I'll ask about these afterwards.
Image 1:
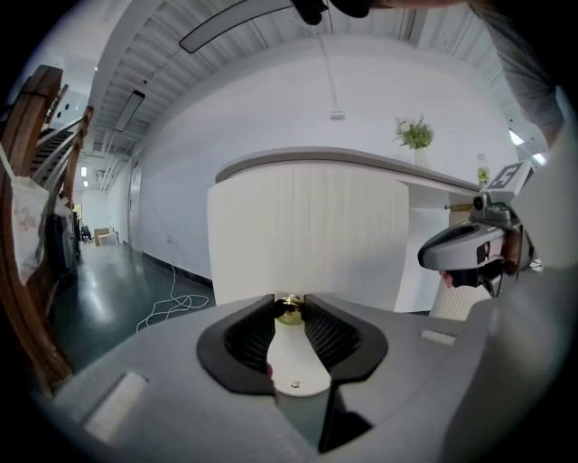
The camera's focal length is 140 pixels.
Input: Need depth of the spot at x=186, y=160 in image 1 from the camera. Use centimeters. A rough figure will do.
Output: about 111 centimetres
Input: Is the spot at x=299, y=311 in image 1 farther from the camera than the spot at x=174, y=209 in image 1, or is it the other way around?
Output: the spot at x=174, y=209 in image 1
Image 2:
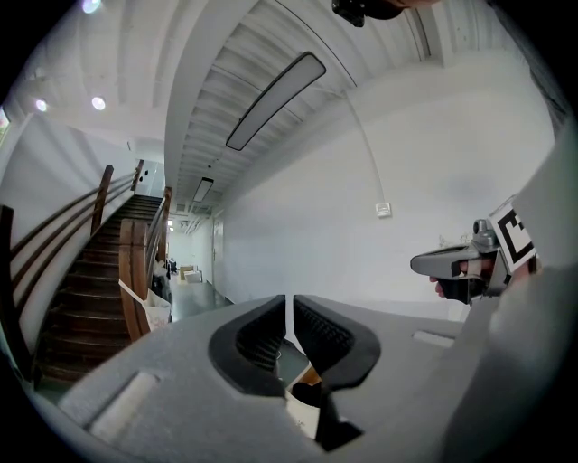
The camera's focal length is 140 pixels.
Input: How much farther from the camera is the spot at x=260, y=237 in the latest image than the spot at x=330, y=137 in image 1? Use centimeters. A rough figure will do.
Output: 107 centimetres
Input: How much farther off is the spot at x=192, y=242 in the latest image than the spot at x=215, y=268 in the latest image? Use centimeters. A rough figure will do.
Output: about 74 centimetres
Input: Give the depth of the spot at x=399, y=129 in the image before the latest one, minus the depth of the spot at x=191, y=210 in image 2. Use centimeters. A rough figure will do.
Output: -311 centimetres
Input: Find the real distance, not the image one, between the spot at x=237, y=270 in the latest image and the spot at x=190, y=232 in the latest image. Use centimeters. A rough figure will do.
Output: about 308 centimetres
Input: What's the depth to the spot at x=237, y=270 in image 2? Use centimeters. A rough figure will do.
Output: about 224 centimetres
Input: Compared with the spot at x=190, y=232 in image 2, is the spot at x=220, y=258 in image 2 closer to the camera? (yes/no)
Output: yes
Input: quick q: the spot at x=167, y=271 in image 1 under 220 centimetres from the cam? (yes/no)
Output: yes
